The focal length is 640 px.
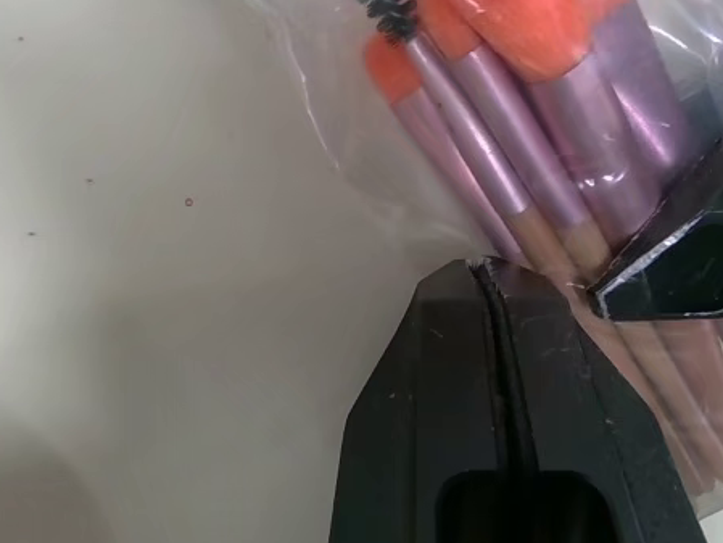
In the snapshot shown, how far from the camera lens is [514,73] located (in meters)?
0.08

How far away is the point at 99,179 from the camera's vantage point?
0.280ft

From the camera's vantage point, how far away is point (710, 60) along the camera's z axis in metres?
0.10

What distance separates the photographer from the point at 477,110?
88 mm

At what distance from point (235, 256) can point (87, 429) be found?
1.13 inches

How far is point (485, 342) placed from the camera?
73mm

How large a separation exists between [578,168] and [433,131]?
22 millimetres

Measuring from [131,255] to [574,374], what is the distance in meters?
0.06

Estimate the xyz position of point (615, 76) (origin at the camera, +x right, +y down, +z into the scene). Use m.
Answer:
(0.035, -0.027, 0.083)

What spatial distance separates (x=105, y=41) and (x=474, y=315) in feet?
0.20

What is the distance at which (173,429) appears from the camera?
0.09m

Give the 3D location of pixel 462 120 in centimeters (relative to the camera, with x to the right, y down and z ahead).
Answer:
(1.4, -2.2, 8.9)

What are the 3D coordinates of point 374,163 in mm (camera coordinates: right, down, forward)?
(2, -16, 94)

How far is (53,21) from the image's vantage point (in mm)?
84

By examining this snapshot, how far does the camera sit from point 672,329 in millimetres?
99

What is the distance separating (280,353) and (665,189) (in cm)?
6.2

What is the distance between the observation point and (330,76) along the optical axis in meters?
0.09
